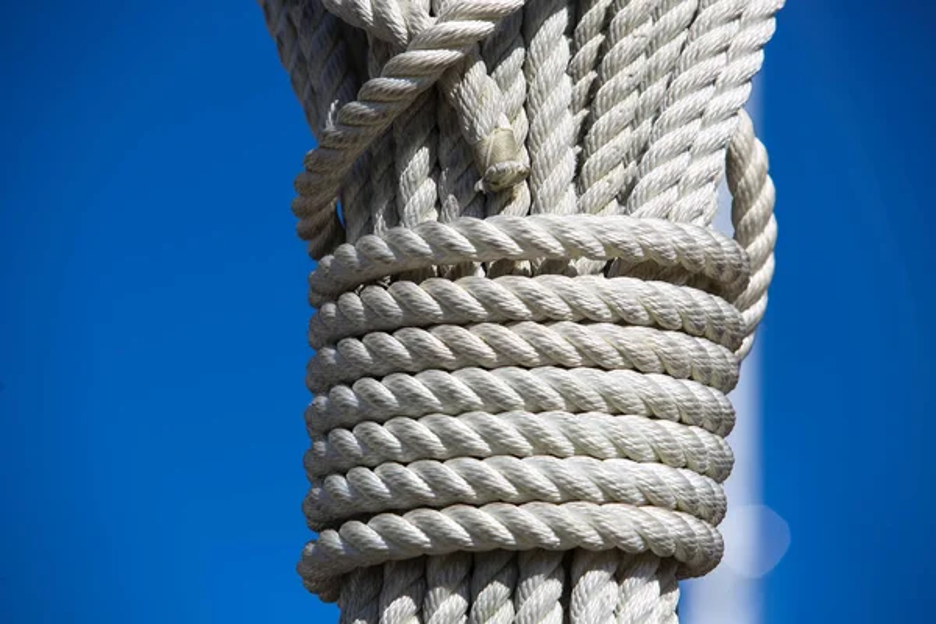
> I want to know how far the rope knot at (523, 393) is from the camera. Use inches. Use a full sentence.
The distance between the lens and the rope knot at (523, 393) is 22.9 in.
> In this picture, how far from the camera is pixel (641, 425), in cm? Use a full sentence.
Pixel (641, 425) is at a depth of 58.6 cm.
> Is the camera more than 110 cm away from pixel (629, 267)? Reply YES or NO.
NO
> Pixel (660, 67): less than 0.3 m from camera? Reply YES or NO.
NO
